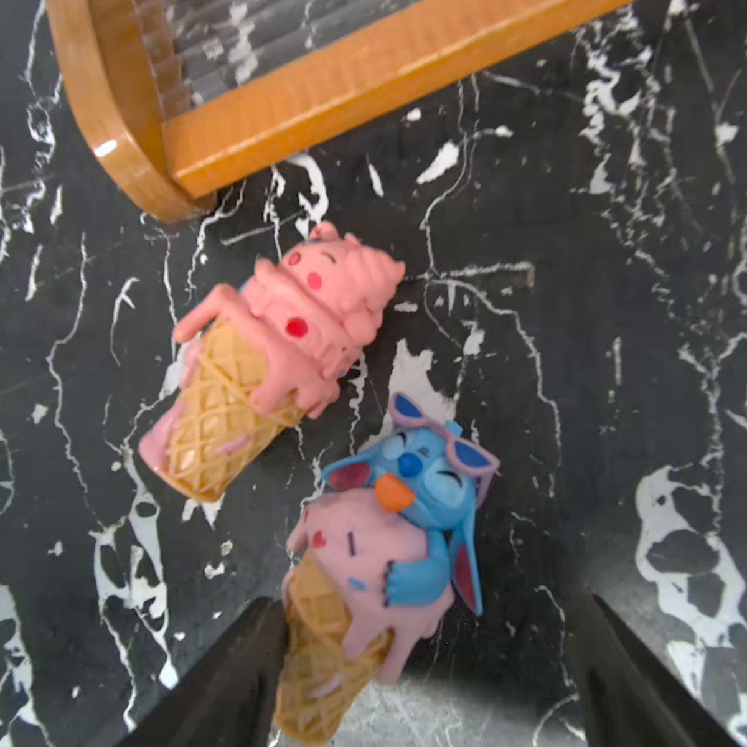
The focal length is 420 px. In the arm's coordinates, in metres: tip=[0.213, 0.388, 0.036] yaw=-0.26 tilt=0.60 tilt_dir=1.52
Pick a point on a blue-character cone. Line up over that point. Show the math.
Blue-character cone: pixel (378, 556)
Going straight down, the gripper lands at: (430, 617)
Gap right in the image: about -0.009 m
Gap up in the image: about 0.015 m
Image right, in the arm's axes = (cos(yaw), sin(yaw)) = (cos(-0.26), sin(-0.26)) = (0.966, -0.257)
Image up, in the arm's axes = (-sin(yaw), cos(yaw)) = (0.257, 0.966)
Move = gap right * image right + gap up * image up = -0.009 * (0.966, -0.257) + 0.015 * (0.257, 0.966) = (-0.005, 0.017) m
Goal = tip + move = (0.213, 0.388) + (-0.005, 0.017) = (0.208, 0.405) m
Length of the move = sqrt((-0.005)^2 + 0.017^2) = 0.018 m
Lined up before the move (within 0.02 m)? 0.018 < 0.02, so yes
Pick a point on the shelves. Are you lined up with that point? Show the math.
Shelves: pixel (300, 91)
Going straight down, the gripper lands at: (430, 617)
Gap right in the image: about -0.036 m
Gap up in the image: about 0.124 m
Image right, in the arm's axes = (cos(yaw), sin(yaw)) = (cos(-0.26), sin(-0.26)) = (0.966, -0.257)
Image up, in the arm's axes = (-sin(yaw), cos(yaw)) = (0.257, 0.966)
Move = gap right * image right + gap up * image up = -0.036 * (0.966, -0.257) + 0.124 * (0.257, 0.966) = (-0.003, 0.129) m
Goal = tip + move = (0.213, 0.388) + (-0.003, 0.129) = (0.210, 0.517) m
Length of the move = sqrt((-0.003)^2 + 0.129^2) = 0.129 m
Lined up (within 0.02 m)? 0.129 >= 0.02, so no
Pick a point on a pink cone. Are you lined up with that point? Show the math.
Pink cone: pixel (276, 363)
Going straight down, the gripper lands at: (430, 617)
Gap right in the image: about -0.035 m
Gap up in the image: about 0.053 m
Image right, in the arm's axes = (cos(yaw), sin(yaw)) = (cos(-0.26), sin(-0.26)) = (0.966, -0.257)
Image up, in the arm's axes = (-sin(yaw), cos(yaw)) = (0.257, 0.966)
Move = gap right * image right + gap up * image up = -0.035 * (0.966, -0.257) + 0.053 * (0.257, 0.966) = (-0.020, 0.060) m
Goal = tip + move = (0.213, 0.388) + (-0.020, 0.060) = (0.193, 0.448) m
Length of the move = sqrt((-0.020)^2 + 0.060^2) = 0.063 m
Lined up (within 0.02 m)? 0.063 >= 0.02, so no
